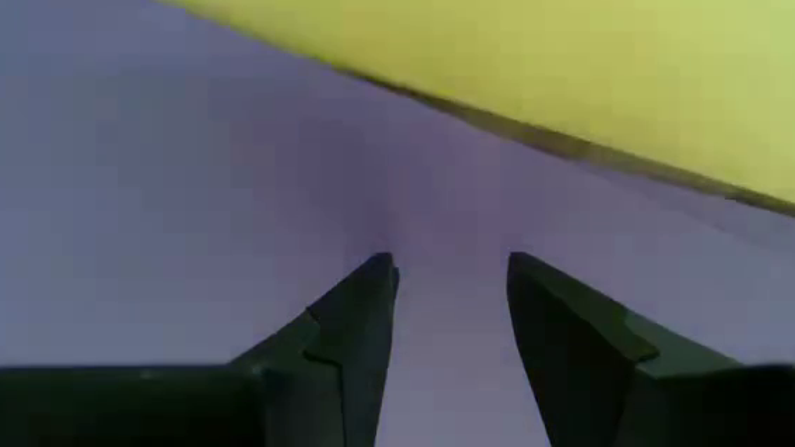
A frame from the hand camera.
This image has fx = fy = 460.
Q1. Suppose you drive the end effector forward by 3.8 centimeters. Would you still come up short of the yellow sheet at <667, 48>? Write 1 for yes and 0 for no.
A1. 0

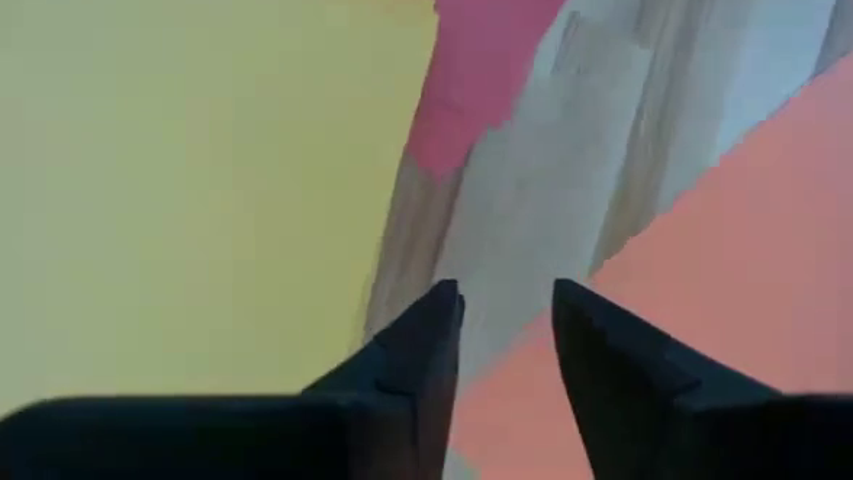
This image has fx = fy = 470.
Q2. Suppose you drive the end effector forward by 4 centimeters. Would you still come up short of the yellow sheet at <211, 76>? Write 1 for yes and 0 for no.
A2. 1

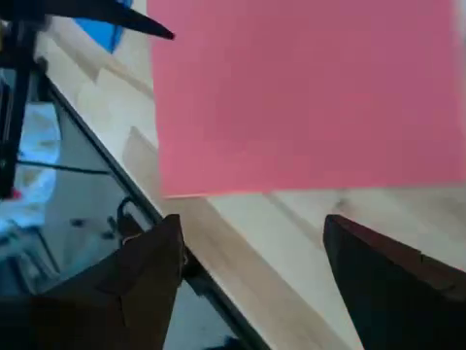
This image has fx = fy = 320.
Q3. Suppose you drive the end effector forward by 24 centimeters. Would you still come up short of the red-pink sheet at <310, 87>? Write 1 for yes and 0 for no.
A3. 0

